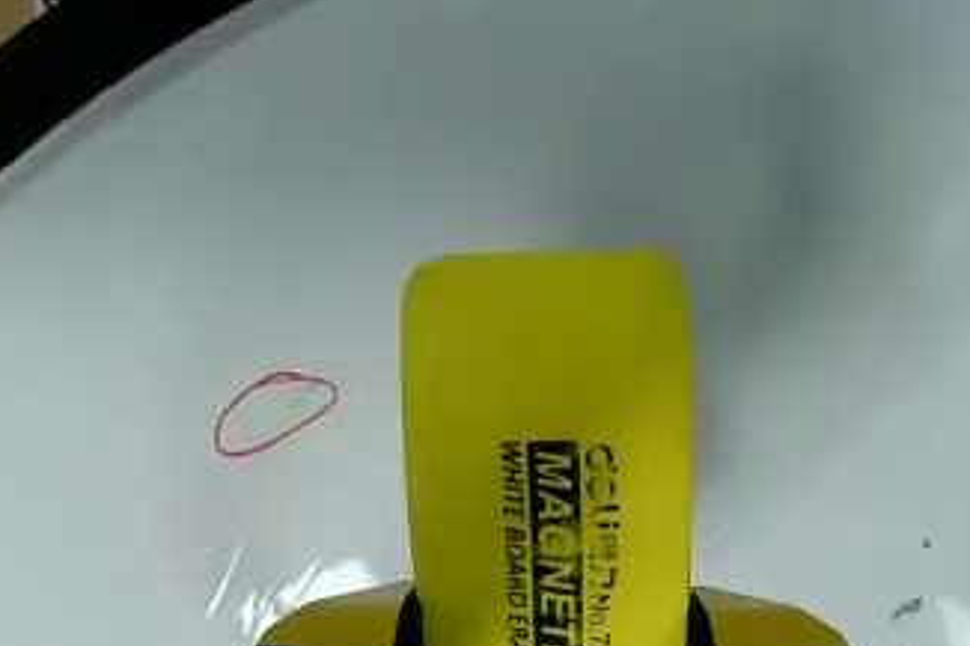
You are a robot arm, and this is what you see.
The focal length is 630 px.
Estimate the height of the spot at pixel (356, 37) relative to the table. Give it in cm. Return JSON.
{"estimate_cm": 0}
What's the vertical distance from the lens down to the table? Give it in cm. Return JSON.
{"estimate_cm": 21}
